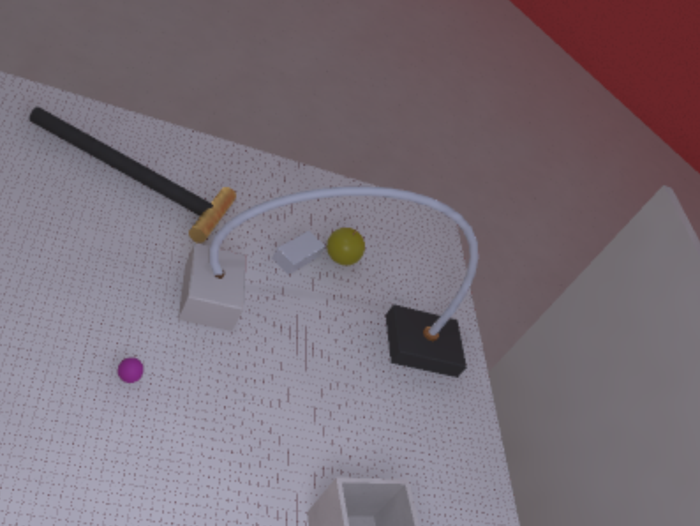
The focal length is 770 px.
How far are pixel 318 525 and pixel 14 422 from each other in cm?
34.5

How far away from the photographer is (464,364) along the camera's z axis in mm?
1131

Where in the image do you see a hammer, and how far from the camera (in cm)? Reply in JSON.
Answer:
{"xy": [141, 173], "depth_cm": 112.3}

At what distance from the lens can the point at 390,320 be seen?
3.772 ft

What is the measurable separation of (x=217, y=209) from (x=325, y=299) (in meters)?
0.206

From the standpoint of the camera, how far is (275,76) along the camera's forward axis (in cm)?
269.7

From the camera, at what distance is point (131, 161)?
1.125 meters

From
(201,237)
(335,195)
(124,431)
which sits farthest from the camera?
(201,237)

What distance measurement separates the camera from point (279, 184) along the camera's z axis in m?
1.270

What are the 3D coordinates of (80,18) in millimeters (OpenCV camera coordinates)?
(-871, -788, 2449)

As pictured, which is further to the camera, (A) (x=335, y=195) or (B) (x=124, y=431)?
(A) (x=335, y=195)

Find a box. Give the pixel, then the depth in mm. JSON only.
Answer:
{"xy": [298, 253], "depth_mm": 1146}

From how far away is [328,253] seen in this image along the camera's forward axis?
118.6cm

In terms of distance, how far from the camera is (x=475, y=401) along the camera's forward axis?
1137 millimetres

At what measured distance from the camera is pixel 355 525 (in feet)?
3.035

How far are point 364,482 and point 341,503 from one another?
1.59 inches

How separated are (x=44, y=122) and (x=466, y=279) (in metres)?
0.648

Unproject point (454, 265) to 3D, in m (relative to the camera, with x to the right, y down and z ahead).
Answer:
(0.177, 0.004, 1.322)
